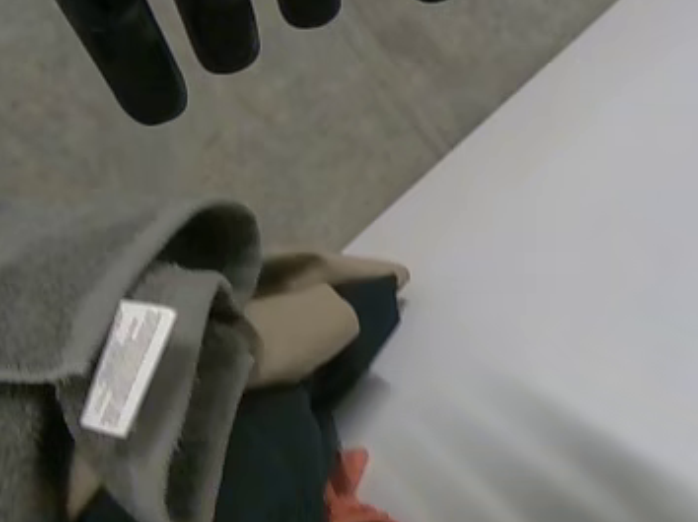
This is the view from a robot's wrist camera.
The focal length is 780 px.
### Need to know how long the white sewn-in label at (144, 324) is before moving on.
approx. 0.045 m

### What is the distance between the camera and the white sewn-in label at (144, 324)?
approx. 0.266 m

